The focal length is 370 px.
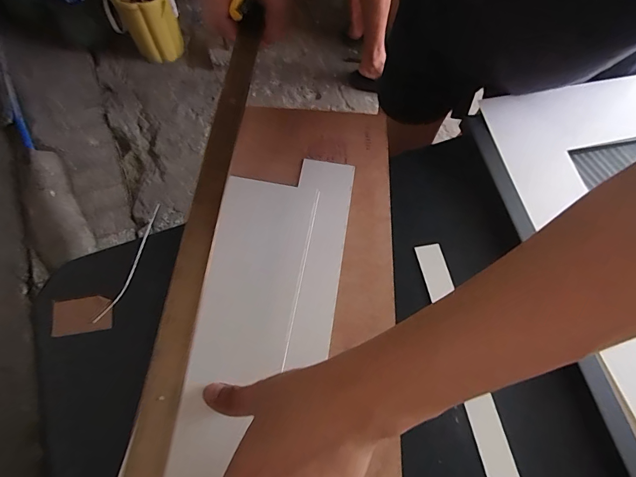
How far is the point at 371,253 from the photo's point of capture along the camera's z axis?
0.350m

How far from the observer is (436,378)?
0.195m

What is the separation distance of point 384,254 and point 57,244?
1164 mm

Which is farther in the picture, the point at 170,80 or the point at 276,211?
the point at 170,80

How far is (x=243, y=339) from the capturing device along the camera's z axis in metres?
0.311

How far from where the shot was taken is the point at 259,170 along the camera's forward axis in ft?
1.246

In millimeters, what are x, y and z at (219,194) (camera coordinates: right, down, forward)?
(-77, -34, 287)

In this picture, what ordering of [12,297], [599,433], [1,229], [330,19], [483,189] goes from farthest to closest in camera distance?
[330,19] > [1,229] > [12,297] > [483,189] > [599,433]

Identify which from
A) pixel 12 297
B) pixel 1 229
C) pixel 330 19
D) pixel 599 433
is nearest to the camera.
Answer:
pixel 599 433

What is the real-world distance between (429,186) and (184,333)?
0.910 feet

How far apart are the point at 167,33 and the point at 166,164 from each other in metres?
0.492

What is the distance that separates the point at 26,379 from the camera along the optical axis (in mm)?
1007

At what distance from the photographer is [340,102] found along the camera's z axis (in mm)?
1397

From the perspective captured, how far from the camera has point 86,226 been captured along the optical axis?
3.803 ft

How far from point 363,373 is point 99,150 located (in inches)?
54.45

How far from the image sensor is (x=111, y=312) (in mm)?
323

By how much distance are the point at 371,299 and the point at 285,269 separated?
8.3cm

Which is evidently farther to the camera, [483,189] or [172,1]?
[172,1]

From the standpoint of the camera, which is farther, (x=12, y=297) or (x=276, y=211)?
(x=12, y=297)

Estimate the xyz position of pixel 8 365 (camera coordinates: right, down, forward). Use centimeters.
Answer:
(-84.4, 34.6, 100.6)

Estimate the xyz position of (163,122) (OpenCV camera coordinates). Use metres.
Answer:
(-0.562, -0.421, 1.334)

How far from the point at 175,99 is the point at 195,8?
430 millimetres

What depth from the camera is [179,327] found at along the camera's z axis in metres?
0.250
